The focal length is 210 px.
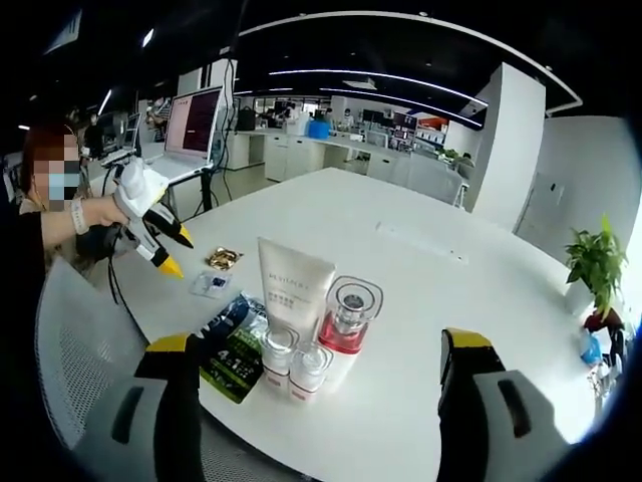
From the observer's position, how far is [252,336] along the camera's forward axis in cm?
26.2

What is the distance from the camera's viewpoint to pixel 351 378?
0.753 ft

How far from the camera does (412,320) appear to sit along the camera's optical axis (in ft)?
1.047

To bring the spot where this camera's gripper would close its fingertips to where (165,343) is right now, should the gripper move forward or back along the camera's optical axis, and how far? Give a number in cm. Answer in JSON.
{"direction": "back", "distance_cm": 5.3}

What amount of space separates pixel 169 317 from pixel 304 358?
257 millimetres

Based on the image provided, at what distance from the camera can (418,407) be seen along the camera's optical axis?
0.187 meters

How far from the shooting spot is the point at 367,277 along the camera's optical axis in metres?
0.408

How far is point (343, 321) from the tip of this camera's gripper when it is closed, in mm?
16

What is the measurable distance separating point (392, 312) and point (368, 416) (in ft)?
0.610

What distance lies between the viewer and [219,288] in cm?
33.1

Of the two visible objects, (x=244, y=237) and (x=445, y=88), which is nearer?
(x=244, y=237)

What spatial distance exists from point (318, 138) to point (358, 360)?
9.462 ft

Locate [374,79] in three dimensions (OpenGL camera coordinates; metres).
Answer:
(1.390, 4.061, -4.109)

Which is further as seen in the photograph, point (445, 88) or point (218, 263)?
point (445, 88)

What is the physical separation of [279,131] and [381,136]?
163.7 centimetres

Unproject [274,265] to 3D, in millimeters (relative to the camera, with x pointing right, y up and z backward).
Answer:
(-33, -18, -150)

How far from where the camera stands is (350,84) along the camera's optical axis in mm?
4414

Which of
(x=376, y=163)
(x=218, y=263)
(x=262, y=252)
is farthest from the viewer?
(x=376, y=163)

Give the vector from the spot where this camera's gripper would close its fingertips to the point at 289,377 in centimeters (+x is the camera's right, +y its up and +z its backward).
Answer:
(-3.7, -6.3, -2.7)

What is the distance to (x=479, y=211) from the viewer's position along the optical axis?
202.3 cm

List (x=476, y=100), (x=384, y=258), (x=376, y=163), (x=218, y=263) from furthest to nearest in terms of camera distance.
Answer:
(x=476, y=100)
(x=376, y=163)
(x=384, y=258)
(x=218, y=263)

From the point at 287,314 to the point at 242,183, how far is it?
9.994 feet

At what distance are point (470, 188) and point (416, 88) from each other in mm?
3561

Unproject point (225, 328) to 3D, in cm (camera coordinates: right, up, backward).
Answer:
(-13.6, -12.8, -26.5)

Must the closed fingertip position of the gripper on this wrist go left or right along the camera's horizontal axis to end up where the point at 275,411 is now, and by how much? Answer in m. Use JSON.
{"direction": "left", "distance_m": 0.062}

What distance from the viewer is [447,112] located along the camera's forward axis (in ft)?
12.966
